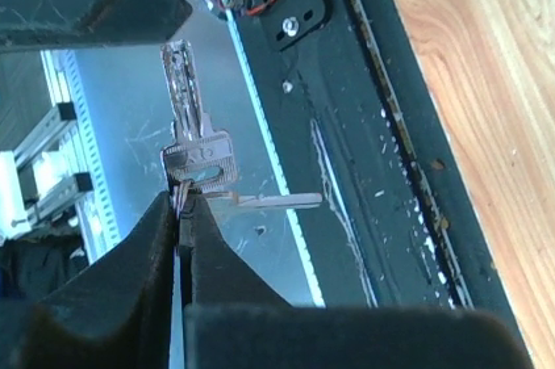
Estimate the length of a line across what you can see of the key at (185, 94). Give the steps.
Actual span ≈ 3.8 cm
Edges: (175, 41), (205, 192)
Span in the image = √((205 - 175)² + (192 - 41)²) = 154 px
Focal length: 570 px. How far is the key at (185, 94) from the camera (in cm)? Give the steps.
Distance = focal length · actual span / span in the image = 570 · 3.8 / 154 = 14.1 cm
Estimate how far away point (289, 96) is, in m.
0.479
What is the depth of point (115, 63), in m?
0.730
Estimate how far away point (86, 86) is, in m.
0.811
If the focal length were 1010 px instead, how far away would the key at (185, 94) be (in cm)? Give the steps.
Distance = focal length · actual span / span in the image = 1010 · 3.8 / 154 = 24.9 cm
